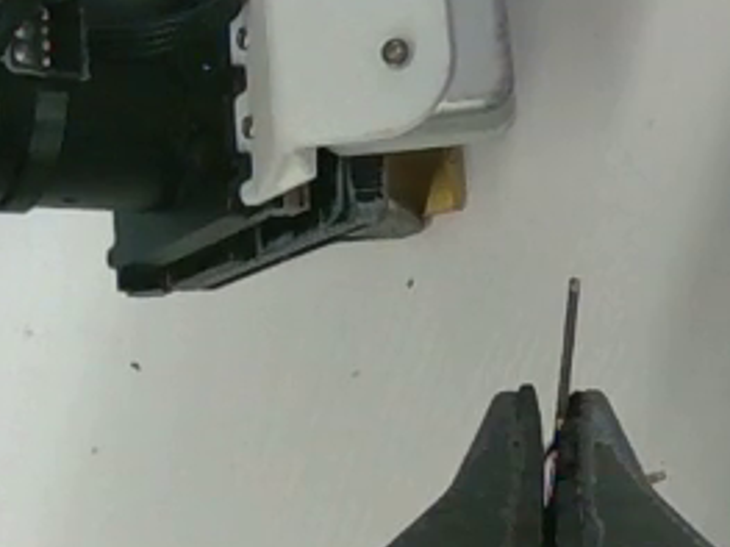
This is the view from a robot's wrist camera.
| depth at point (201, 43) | 281 mm |
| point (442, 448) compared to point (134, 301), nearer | point (442, 448) |
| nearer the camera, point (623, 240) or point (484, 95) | point (484, 95) |
